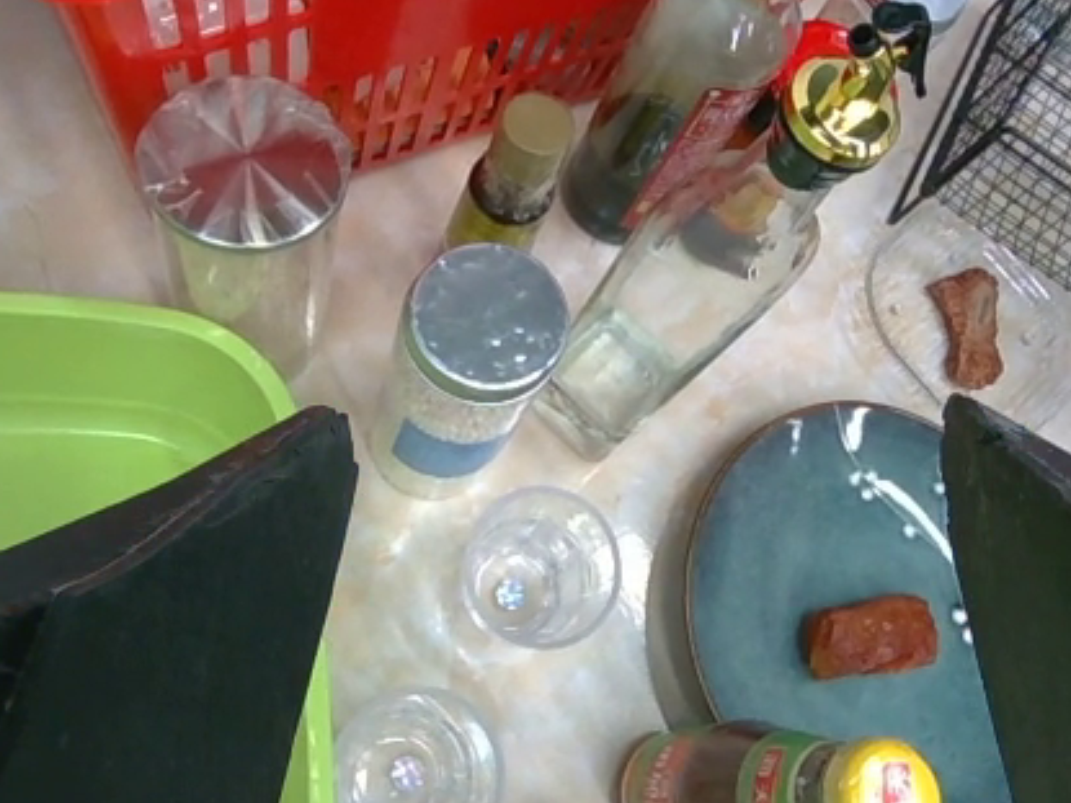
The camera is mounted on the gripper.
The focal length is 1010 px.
<question>After mirroring the image left-to-right, which would appear higher, the yellow-capped sauce bottle at <734, 799> or the metal lid at <246, 161>?
A) the metal lid B) the yellow-capped sauce bottle</question>
<answer>A</answer>
<question>If the metal lid at <246, 161> slid sideways at a constant speed, which way, right or left, would get it out of the photo sooner?
A) right B) left</question>
<answer>B</answer>
<question>After rotating the image 180 degrees, is the metal lid at <246, 161> on the right or left of the yellow-capped sauce bottle at <734, 799>?
A) left B) right</question>
<answer>B</answer>
<question>Sorting the metal lid at <246, 161> and the yellow-capped sauce bottle at <734, 799> by pixel row counted from the top, smallest first, which ends up first in the list: the yellow-capped sauce bottle at <734, 799> or the metal lid at <246, 161>?
A) the metal lid B) the yellow-capped sauce bottle</question>
<answer>A</answer>
